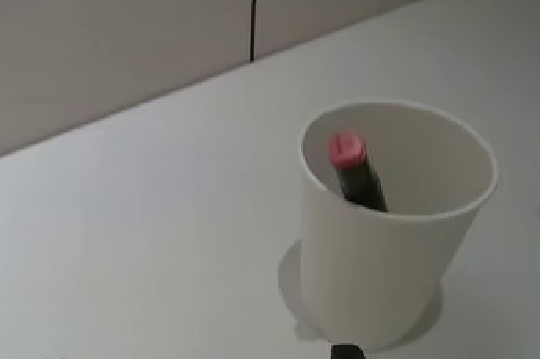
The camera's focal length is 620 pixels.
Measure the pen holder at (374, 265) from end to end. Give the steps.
True size ≈ 12.1 cm
Opposite edges: (398, 102), (398, 340)
Apparent size = 340 − 102 = 238 px
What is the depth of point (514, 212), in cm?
40.4
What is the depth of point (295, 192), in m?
0.421
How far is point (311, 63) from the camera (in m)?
0.555
